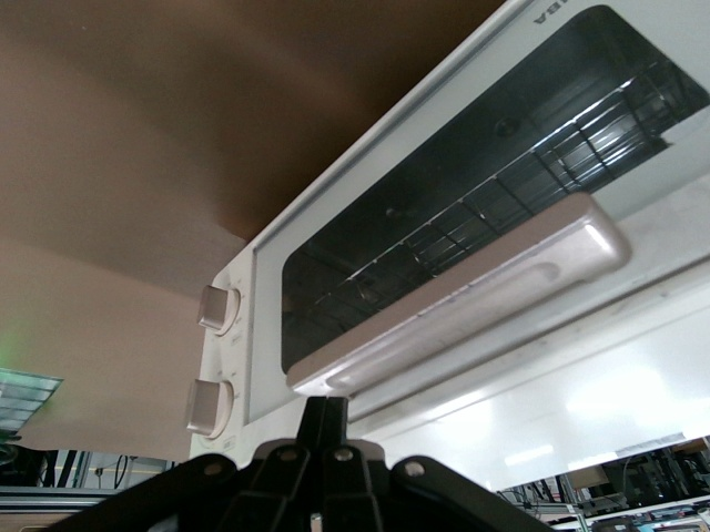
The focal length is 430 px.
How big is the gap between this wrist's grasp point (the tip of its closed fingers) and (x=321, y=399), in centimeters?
1.3

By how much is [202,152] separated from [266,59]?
84 millimetres

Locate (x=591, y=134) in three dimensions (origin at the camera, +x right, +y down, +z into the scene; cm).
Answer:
(10.0, -5.7, 18.2)

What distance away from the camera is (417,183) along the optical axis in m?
0.246

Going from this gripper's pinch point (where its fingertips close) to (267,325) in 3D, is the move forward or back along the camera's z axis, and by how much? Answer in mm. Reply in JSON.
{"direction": "forward", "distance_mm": 119}

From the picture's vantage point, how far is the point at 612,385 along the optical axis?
0.510ft

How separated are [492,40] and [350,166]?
0.357 ft

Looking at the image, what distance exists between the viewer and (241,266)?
332mm

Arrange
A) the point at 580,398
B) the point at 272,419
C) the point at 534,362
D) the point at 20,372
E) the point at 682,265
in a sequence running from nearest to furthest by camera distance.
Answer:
the point at 682,265 → the point at 534,362 → the point at 580,398 → the point at 272,419 → the point at 20,372

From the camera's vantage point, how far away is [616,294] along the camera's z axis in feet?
0.410

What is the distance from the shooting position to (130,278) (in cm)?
39.8

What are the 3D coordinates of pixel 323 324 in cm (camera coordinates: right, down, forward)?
(-2.2, 3.5, 25.6)

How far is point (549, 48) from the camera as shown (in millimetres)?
199

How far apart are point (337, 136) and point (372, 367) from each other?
0.193 meters

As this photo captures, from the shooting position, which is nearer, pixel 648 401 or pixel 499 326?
pixel 499 326

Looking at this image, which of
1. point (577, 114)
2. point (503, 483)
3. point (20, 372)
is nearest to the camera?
point (577, 114)

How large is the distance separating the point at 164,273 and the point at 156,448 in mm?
550

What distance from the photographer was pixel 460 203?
0.233 m

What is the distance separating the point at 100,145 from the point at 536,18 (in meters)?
0.275

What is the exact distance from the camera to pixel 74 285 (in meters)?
0.395

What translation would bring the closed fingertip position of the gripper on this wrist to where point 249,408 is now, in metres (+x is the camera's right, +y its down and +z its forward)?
(-0.055, 0.030, 0.095)

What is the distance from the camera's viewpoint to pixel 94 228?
0.343 m

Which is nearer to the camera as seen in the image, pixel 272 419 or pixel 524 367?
pixel 524 367

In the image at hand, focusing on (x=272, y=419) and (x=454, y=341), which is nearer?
(x=454, y=341)

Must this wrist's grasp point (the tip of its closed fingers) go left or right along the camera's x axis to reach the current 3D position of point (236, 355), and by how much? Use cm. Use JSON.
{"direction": "left", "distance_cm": 7.1}

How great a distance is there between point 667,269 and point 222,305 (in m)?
0.272

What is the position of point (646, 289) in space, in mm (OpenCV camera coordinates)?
(82, 7, 121)
